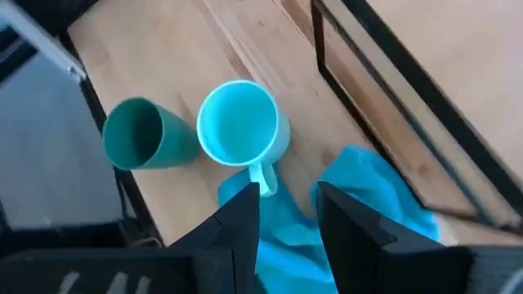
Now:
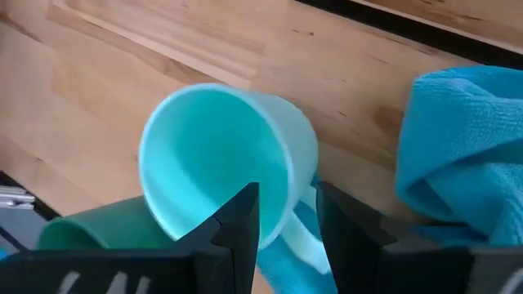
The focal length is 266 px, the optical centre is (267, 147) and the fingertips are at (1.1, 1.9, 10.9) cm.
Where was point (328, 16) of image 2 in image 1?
[330, 92]
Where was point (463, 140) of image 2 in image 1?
[353, 180]
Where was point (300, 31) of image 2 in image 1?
[313, 89]
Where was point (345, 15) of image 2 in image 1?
[338, 97]
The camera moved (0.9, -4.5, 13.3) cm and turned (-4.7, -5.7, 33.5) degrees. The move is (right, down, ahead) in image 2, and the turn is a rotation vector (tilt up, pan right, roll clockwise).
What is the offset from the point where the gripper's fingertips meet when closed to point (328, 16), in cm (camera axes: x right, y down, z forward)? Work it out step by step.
Same point in image 1: (330, 92)
Lens distortion: small, but the shift is too small to rely on once the turn is undone
Depth by eye: about 18.6 cm
Right of the camera = (x - centre x) * depth / focal length = (328 - 267) * 18.6 / 266 = 4.3 cm
Down from the camera = (y - centre y) * depth / focal length = (16 - 147) * 18.6 / 266 = -9.2 cm
From the fingertips = (right, down, depth) - fingertips = (4.3, -9.2, 18.6) - (1.1, 1.9, 10.9) = (3.2, -11.1, 7.7) cm
If I closed now, would that point be between the fingertips? no
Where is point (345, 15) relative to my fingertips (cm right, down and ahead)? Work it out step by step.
Same point in image 1: (338, 97)
Lens distortion: small
Without the rotation = (338, 97) rotated by (4.7, 5.7, -33.5) degrees = (319, 33)
Parallax in x = 319 - 345 = -26 px
Pixels from centre = 319 - 267 = 52 px
Depth = (focal length * move right - pixels from centre * move ahead) / parallax = (266 * 0.9 - 52 * 13.3) / (-26) = (239.4 - 691.6) / (-26) = -452.2 / (-26) = 17.4 cm
Right of the camera = (x - centre x) * depth / focal length = (345 - 267) * 17.4 / 266 = 5.1 cm
Down from the camera = (y - centre y) * depth / focal length = (15 - 147) * 17.4 / 266 = -8.6 cm
From the fingertips = (right, down, depth) - fingertips = (5.1, -8.6, 17.4) - (1.1, 1.9, 10.9) = (4.0, -10.5, 6.5) cm
If I closed now, would that point be between the fingertips? no
